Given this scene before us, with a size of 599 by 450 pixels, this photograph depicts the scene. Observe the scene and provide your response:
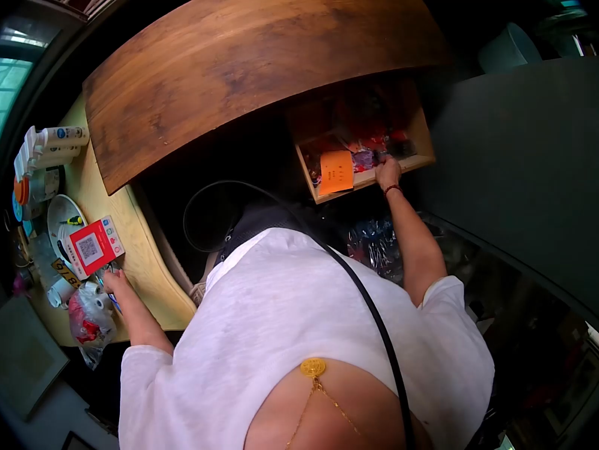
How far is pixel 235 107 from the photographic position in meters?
0.37

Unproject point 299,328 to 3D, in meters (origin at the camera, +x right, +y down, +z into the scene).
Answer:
(0.000, 0.087, 0.180)

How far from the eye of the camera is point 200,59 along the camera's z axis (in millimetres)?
337

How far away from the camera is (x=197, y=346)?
0.17 m

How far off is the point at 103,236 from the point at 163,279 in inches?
8.92

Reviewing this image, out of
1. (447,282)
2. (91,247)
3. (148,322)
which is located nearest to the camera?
(447,282)

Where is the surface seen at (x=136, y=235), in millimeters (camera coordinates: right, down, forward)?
(-464, 31, 537)

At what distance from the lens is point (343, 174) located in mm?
663

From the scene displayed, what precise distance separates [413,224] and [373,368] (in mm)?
311

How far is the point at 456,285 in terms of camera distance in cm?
25.0

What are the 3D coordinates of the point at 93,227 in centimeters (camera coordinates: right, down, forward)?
(-58.9, 0.9, 46.4)

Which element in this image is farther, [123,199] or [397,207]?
[123,199]

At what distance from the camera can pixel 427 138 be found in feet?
1.92

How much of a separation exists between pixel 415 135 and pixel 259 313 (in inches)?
28.97

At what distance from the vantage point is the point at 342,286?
209mm

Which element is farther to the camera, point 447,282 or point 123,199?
point 123,199

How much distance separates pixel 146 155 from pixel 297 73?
343 mm

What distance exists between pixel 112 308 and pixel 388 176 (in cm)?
102.3

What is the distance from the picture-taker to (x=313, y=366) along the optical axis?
0.17m

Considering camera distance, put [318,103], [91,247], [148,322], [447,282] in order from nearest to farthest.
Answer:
1. [447,282]
2. [148,322]
3. [91,247]
4. [318,103]

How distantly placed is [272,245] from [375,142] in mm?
557

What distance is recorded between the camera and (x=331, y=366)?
16.6 cm
